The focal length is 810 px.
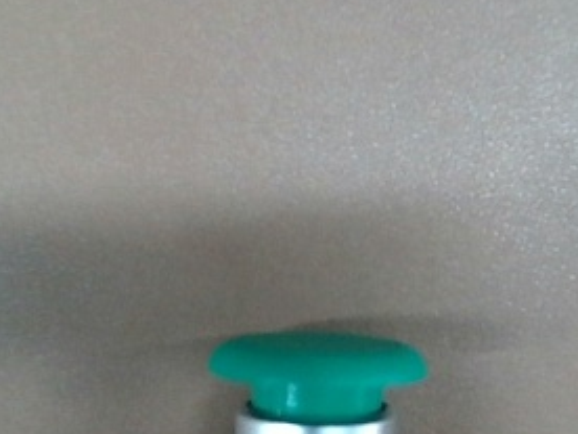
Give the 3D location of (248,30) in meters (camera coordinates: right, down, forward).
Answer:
(-0.007, -0.034, 0.158)

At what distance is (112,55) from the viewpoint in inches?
6.32

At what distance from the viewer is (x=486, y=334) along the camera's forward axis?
6.11 inches

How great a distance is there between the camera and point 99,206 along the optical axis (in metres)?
0.161

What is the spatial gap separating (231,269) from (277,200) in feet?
0.053

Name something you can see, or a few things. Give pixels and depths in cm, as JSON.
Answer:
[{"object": "button", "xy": [315, 367], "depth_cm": 13.2}]

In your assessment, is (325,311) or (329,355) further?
(325,311)

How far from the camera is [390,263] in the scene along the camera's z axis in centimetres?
15.7

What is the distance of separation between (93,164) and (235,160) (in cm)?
2.7

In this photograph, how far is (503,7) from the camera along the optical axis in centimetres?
15.4

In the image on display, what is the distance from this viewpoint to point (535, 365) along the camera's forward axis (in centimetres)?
15.4

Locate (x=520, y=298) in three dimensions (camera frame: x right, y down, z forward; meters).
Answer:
(0.045, 0.016, 0.154)

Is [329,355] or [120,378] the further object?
[120,378]

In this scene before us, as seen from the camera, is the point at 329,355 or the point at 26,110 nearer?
the point at 329,355

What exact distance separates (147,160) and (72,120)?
0.052 ft

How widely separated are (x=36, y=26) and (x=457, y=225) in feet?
0.287

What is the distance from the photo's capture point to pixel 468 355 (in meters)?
0.155

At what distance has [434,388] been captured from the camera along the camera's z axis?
0.156 m
